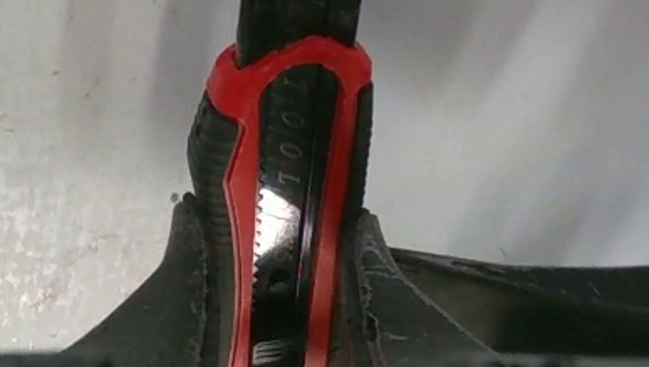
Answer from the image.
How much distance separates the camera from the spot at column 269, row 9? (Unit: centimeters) About 11.4 cm.
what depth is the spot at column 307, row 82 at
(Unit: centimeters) About 12.1 cm.
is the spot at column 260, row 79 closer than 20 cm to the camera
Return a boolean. True
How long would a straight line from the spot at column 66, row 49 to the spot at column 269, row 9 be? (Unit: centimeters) About 8.3 cm.
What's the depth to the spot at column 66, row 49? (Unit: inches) About 6.9 in.
